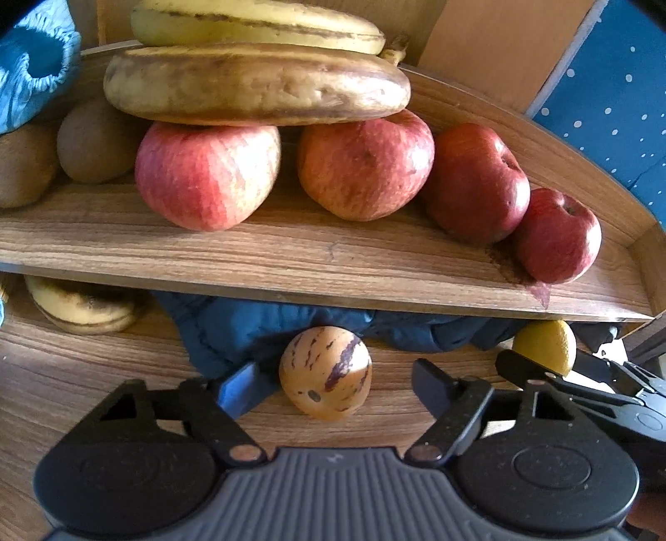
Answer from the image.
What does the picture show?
A black gripper reaches toward a round striped fruit below a curved wooden shelf holding apples, bananas and brown fruit.
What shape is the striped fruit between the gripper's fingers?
Round
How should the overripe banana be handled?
Gently, with a light grip.
camera distance: the point at (x=457, y=428) less than the point at (x=120, y=383)?
yes
How far does the point at (x=95, y=348) lie from the point of view of this shot? Give it in m.
approx. 0.151 metres
how far away is the spot at (x=83, y=374) from the camera in this shot
Give it in m.
approx. 0.141 metres
How much distance separates the camera from the crumpled dark blue cloth at (x=257, y=329)? Give it in m.
approx. 0.150 metres
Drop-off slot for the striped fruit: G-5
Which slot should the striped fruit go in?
Slot G-5
